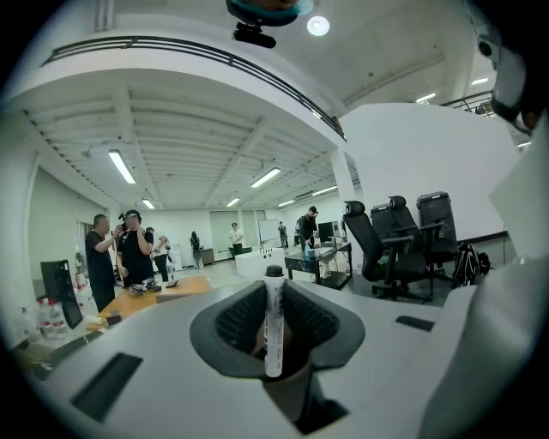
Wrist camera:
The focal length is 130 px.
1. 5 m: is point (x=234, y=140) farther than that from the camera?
no
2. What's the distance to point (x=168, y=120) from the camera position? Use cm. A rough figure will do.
about 118 cm
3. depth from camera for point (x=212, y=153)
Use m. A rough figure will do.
about 2.17 m
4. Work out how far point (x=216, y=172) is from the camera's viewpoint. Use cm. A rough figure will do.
about 291 cm
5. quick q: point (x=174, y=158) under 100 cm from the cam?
no
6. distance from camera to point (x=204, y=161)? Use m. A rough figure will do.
about 2.35 m
